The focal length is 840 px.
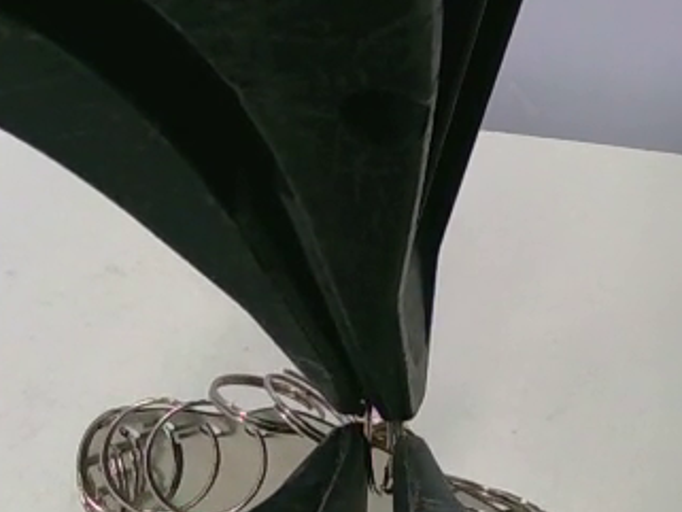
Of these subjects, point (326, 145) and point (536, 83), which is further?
point (536, 83)

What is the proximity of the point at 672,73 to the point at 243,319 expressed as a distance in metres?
0.365

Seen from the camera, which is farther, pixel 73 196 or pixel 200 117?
pixel 73 196

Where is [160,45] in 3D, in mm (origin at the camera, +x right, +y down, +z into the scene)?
(-17, -19, 82)

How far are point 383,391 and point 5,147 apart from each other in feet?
2.303

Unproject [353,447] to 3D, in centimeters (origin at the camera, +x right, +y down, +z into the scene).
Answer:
(0.2, 3.1, 13.4)

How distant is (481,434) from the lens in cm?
41.9

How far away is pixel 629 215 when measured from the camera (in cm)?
54.4

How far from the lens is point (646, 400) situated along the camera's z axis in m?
0.419

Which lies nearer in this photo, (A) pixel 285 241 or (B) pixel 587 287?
(A) pixel 285 241

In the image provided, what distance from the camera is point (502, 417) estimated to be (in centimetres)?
42.5

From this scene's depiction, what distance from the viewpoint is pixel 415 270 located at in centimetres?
11.5

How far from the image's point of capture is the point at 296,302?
0.115 metres

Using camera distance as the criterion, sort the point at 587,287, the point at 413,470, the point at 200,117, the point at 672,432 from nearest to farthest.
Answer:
the point at 200,117 → the point at 413,470 → the point at 672,432 → the point at 587,287

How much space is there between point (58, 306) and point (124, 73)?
51.4 cm

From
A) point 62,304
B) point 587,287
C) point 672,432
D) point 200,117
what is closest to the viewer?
point 200,117

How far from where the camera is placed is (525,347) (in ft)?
1.520

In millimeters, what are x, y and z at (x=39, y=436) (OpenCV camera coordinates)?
(-168, 101, 471)

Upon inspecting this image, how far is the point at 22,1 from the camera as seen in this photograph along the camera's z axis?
0.221ft

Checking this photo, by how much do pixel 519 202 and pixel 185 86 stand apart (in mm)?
508

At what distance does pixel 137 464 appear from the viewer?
163mm

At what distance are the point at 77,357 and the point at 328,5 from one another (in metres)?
0.489

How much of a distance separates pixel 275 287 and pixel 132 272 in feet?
1.601
